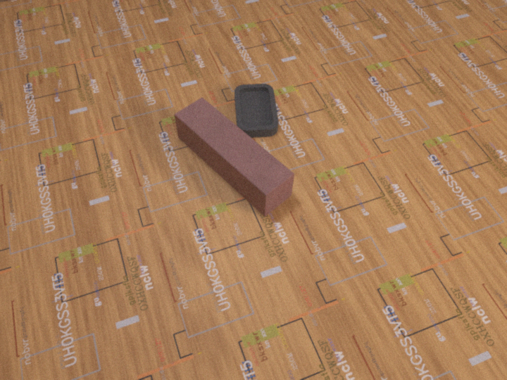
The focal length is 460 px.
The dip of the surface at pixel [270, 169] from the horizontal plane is 0°.
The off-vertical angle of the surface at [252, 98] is 90°.
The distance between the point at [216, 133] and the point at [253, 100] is 116 mm.
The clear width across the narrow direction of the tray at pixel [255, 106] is 43 mm.
